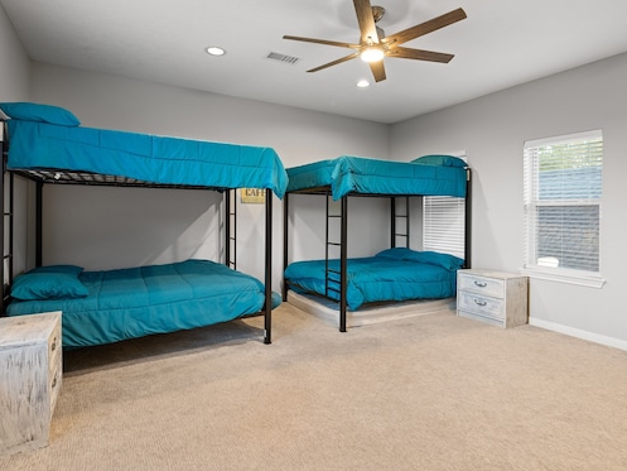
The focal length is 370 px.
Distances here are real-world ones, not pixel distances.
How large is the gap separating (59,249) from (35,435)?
2.39 meters

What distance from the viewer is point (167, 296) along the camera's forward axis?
2911 mm

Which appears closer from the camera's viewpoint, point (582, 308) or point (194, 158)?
point (194, 158)

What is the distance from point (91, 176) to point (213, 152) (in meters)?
1.19

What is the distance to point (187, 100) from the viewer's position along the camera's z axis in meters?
4.37

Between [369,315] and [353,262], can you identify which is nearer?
[369,315]

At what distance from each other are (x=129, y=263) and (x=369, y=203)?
3457 millimetres

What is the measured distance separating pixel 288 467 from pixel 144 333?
161 cm

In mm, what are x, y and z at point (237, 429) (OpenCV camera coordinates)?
(-419, 1067, 2057)

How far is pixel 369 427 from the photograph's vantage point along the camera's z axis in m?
2.10

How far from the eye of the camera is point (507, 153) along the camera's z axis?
14.4ft

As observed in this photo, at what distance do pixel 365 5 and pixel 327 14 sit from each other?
64cm

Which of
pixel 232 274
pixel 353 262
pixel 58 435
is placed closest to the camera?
pixel 58 435

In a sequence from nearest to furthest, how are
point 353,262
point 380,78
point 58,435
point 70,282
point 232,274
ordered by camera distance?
point 58,435 → point 70,282 → point 380,78 → point 232,274 → point 353,262

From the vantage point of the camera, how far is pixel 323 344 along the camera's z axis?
343cm

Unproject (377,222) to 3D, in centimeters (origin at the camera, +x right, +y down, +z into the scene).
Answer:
(100, -20, 593)

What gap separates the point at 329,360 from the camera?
305 centimetres

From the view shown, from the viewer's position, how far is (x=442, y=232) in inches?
208

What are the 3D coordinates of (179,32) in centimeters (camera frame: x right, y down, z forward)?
(-109, -165, 302)

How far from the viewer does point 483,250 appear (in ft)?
15.3

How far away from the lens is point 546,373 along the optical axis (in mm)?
2873

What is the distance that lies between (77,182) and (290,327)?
8.22 feet

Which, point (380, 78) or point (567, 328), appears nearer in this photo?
point (380, 78)
